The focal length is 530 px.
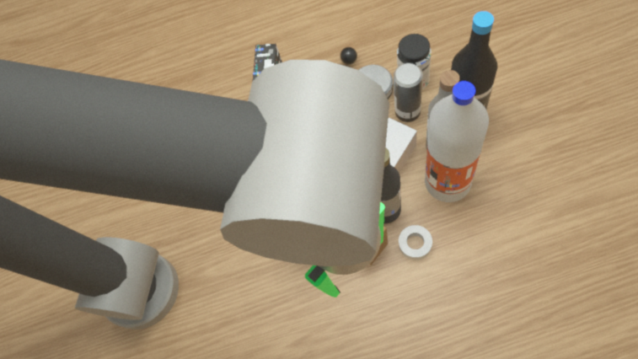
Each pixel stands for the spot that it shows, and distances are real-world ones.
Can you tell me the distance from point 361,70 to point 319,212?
2.673 ft

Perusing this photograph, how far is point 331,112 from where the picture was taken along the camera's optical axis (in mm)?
348

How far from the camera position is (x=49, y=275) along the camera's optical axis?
749 mm

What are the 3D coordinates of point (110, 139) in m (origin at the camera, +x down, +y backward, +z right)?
(-0.026, -0.341, -0.133)

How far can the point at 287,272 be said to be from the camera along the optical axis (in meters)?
0.976

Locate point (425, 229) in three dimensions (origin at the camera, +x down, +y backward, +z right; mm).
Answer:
(91, -949, 193)

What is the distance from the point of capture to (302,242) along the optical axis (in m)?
0.357

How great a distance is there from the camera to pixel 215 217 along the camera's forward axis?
1.044m

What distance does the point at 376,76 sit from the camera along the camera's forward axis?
3.544ft

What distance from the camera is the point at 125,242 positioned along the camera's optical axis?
892mm

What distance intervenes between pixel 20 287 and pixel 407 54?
34.45 inches

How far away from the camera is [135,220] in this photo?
1068 millimetres

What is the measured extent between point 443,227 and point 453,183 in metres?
0.104

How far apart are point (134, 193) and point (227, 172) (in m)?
0.069

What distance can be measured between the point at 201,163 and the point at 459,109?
48.9 centimetres

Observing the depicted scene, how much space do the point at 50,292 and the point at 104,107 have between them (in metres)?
0.828

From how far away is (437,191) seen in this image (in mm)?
956

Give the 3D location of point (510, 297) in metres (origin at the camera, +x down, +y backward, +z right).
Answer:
(0.202, -0.898, 0.329)

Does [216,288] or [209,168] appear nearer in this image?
[209,168]
